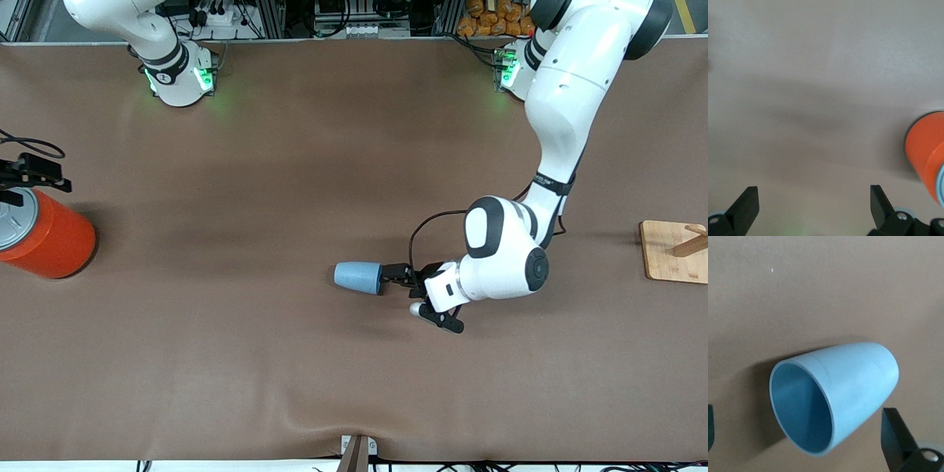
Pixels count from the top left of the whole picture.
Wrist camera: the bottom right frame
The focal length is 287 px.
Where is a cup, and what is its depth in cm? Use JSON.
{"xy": [835, 394], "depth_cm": 19.6}
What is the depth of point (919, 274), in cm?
35.8
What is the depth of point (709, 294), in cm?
20.8
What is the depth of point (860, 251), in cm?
29.3
